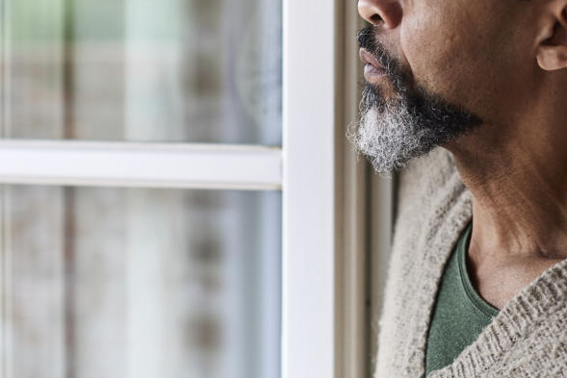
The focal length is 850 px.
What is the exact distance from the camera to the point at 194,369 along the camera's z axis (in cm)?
121

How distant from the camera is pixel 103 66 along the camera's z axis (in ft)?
3.94

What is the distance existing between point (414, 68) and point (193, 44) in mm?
405

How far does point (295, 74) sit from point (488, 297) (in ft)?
1.16

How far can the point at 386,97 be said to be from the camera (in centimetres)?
88

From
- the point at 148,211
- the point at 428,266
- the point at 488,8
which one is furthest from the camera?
the point at 148,211

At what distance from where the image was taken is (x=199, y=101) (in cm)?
116

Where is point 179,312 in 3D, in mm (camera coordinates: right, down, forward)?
(-142, 168, 1212)

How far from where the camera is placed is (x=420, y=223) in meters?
1.03

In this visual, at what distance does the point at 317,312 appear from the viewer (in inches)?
42.0

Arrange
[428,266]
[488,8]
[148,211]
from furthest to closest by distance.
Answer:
[148,211], [428,266], [488,8]

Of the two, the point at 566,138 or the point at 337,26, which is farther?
the point at 337,26

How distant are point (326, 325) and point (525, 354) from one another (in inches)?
12.8

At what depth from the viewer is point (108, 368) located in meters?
1.25

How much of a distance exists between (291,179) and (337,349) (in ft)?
0.72

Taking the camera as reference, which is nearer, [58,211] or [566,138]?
[566,138]

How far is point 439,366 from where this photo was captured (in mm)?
905

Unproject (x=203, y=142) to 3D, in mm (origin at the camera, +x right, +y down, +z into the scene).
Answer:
(-106, -63, 1160)

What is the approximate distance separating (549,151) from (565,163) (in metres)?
0.02

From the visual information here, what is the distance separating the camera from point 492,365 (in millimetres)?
817

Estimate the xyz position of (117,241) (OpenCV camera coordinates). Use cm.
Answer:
(-23, 7, 122)

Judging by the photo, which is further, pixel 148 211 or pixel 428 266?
pixel 148 211

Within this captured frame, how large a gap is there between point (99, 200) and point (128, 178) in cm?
9
